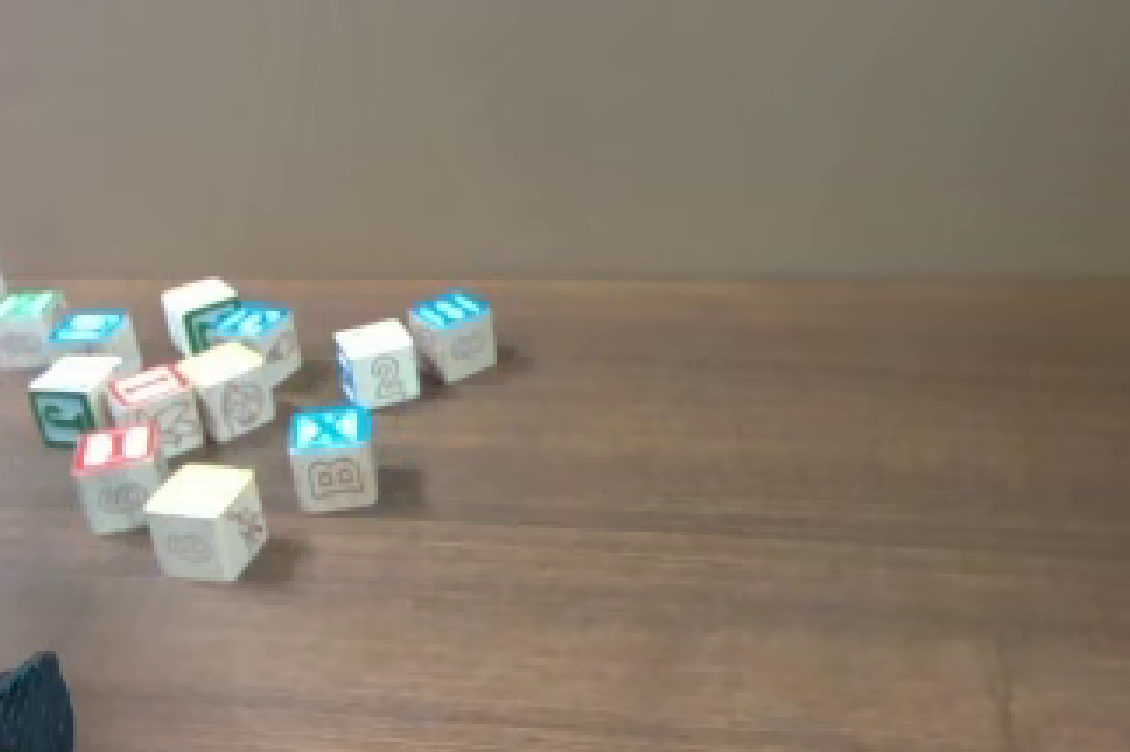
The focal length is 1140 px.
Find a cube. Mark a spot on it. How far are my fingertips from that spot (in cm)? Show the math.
Where the fingertips would meet: pixel (616, 728), depth ≈ 9.5 cm
Cube: pixel (204, 508), depth ≈ 40.1 cm
Forward = object depth - fingertip depth = 40.1 - 9.5 = 30.6 cm
Right of the fingertips ≈ -14.6 cm
Down from the fingertips ≈ 3.5 cm
Total distance = √(forward² + right² + down²) = √(30.6² + (-14.6)² + 3.5²) = 34.1 cm
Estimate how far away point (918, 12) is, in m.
0.555
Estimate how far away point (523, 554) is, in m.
0.412
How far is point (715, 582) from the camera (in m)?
0.392
